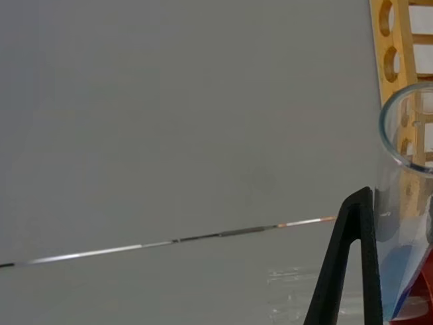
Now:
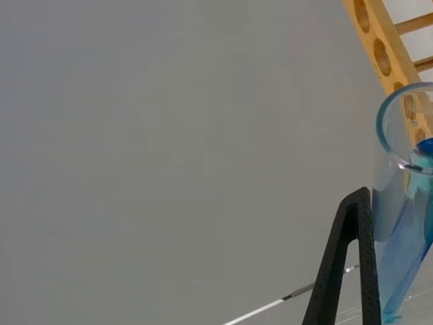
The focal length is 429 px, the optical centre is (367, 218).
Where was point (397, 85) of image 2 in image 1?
[397, 92]
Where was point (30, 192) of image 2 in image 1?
out of view
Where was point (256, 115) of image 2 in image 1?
[235, 51]
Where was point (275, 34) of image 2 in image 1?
out of view
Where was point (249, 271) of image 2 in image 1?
[185, 200]
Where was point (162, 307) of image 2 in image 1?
[85, 210]
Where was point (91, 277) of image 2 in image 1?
[11, 157]
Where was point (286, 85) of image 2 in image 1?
[272, 33]
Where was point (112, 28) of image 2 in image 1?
out of view
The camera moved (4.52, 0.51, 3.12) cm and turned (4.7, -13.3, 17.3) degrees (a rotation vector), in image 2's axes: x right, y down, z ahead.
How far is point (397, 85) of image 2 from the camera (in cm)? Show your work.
Match in image 1: (397, 92)
Lens distortion: small
Without the rotation = (397, 92) rotated by (-4.7, 13.3, -17.3) degrees = (462, 107)
Disparity in x = 462 − 397 = 65 px
Pixels from centre = 462 − 367 = 95 px
Depth = (focal length × move right − pixels from centre × move ahead) / disparity = (429 × 4.52 − 95 × 3.12) / 65 = (1939.08 − 296.4) / 65 = 1642.68 / 65 = 25.3 cm
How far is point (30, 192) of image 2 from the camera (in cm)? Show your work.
Match in image 1: out of view, so can't triangulate
Depth by eye ≈ 40.2 cm
